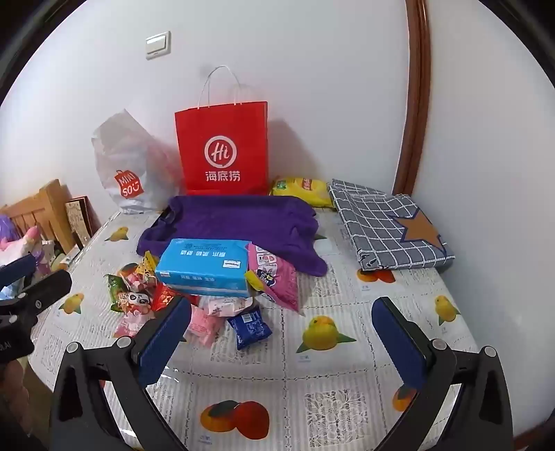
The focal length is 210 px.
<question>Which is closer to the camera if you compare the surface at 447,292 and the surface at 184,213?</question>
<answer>The surface at 447,292, by the look of it.</answer>
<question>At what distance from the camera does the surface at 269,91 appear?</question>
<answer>50.1 cm, roughly.</answer>
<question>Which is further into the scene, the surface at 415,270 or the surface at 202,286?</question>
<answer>My answer is the surface at 415,270.</answer>
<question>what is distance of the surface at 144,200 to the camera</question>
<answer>Depth: 51.1 cm.</answer>
